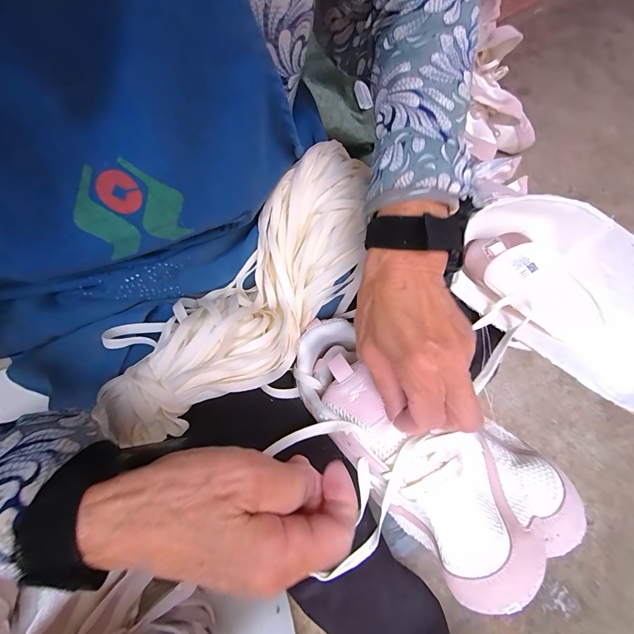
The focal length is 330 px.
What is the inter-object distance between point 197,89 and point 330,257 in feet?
0.511

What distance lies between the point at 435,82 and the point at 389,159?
0.167ft

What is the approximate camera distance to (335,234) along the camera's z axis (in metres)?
0.290

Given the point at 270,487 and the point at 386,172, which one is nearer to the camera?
the point at 270,487

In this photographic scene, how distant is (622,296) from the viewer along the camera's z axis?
11.87 inches

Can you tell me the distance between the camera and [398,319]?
0.198 m

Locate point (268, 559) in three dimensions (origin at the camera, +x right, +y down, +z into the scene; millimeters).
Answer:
(-21, 104, 140)

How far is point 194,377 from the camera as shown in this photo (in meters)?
0.240

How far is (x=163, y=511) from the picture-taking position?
5.34 inches

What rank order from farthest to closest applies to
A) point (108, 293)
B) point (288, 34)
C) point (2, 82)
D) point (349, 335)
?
point (349, 335)
point (108, 293)
point (288, 34)
point (2, 82)

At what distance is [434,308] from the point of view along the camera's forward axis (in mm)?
203

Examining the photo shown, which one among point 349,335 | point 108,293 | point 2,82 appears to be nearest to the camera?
point 2,82

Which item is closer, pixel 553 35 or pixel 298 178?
pixel 298 178

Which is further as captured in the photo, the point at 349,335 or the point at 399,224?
the point at 349,335

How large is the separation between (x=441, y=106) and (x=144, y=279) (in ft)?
0.806

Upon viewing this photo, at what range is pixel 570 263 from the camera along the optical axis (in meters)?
0.322

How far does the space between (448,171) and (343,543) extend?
0.218 m

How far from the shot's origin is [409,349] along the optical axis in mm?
190

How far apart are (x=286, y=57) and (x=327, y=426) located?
248mm

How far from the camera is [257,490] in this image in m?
0.146

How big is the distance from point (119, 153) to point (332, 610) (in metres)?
0.400

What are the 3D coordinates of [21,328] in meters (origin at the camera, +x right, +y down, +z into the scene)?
(-0.243, 0.009, 0.269)

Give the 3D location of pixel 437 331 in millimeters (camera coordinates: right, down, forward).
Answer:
(72, 9, 196)
